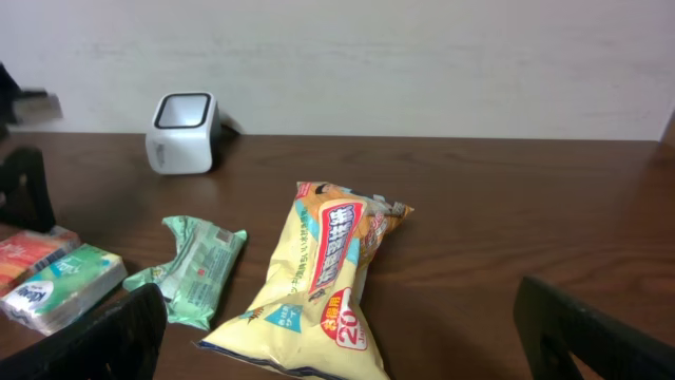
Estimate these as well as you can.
A robot ignoring depth compares the image sizes of the white barcode scanner and the green wrapper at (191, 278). Would it overestimate or underestimate the true size of the white barcode scanner relative to the green wrapper?
Answer:
Underestimate
When adding a border on one side to centre the green wrapper, which side gets the border, right or left?
Answer:
Left
Ranked by vertical place in the image, with rank 1 nearest the top edge, which of the white barcode scanner or the green wrapper has the lower-numbered rank?
Answer:
The white barcode scanner
In a y-up frame laid over the photo, is the y component of the offset vector from the white barcode scanner toward the green wrapper negative or positive?
Answer:
Negative
The green wrapper would fall on which page of a book spread, left or right, if the image is printed mirrored?
Answer:
Right
